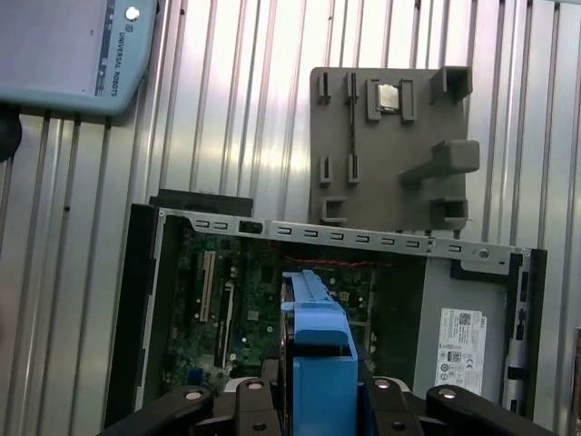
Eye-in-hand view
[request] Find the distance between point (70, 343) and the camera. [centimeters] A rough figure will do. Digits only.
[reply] 46
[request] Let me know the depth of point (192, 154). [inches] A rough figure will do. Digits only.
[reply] 19
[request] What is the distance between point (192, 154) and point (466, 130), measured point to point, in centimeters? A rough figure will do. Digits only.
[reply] 37
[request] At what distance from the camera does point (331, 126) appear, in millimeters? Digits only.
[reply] 476
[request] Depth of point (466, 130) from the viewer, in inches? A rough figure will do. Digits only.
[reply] 19
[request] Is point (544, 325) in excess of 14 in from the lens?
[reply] Yep.
